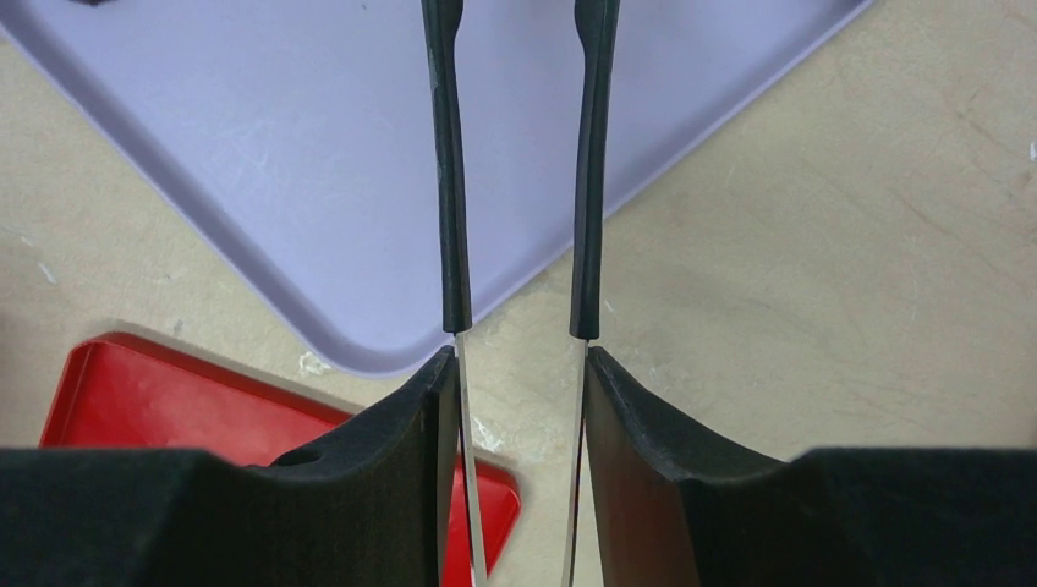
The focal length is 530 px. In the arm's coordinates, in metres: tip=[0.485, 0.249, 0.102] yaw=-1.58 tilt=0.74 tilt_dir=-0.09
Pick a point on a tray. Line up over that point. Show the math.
Tray: pixel (257, 98)
Spot straight below the gripper: (511, 305)
Gap right in the picture ≈ -0.099 m
Gap up in the picture ≈ 0.084 m
Picture right, in the arm's axes = (cos(yaw), sin(yaw)) = (cos(-1.58), sin(-1.58)) = (-0.009, -1.000)
Picture up, in the arm's axes = (-sin(yaw), cos(yaw)) = (1.000, -0.009)
Move = gap right · picture right + gap up · picture up = -0.099 · (-0.009, -1.000) + 0.084 · (1.000, -0.009) = (0.085, 0.098) m
Goal = tip + move = (0.485, 0.249) + (0.085, 0.098) = (0.570, 0.347) m
Length of the move = √(0.085² + 0.098²) = 0.130 m
Already lined up (within 0.02 m)? 0.130 ≥ 0.02, so no
